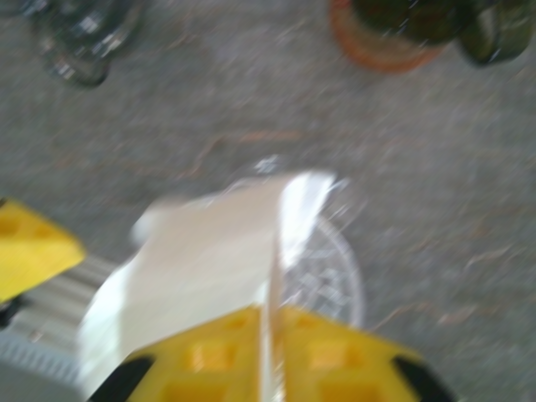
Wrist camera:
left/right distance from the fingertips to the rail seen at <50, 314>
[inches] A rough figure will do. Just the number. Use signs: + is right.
-10
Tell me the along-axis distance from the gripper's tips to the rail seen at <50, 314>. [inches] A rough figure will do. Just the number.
8
